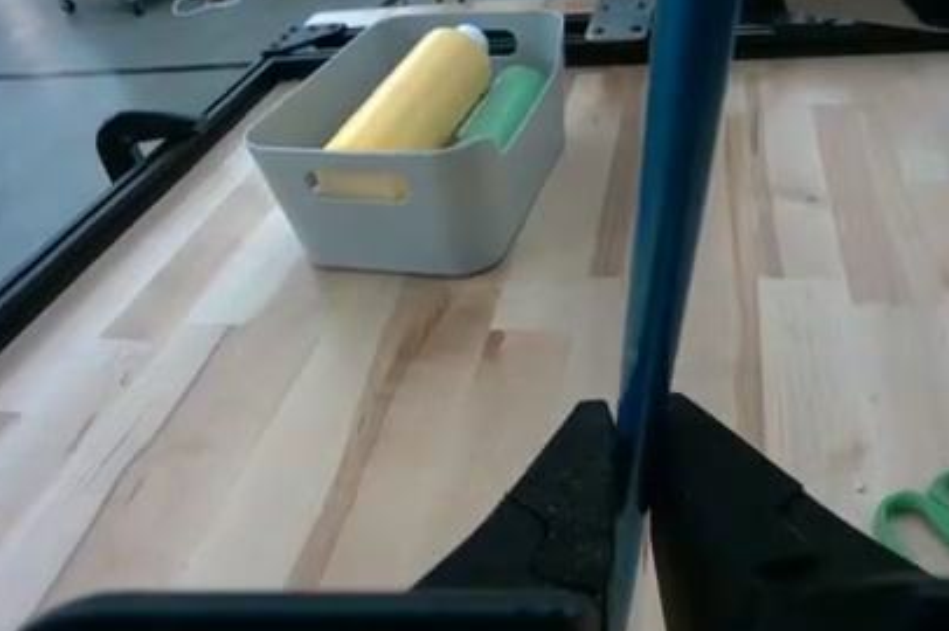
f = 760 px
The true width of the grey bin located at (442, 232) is 19.3 cm.
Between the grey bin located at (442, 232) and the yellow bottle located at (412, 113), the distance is 7.5 cm.
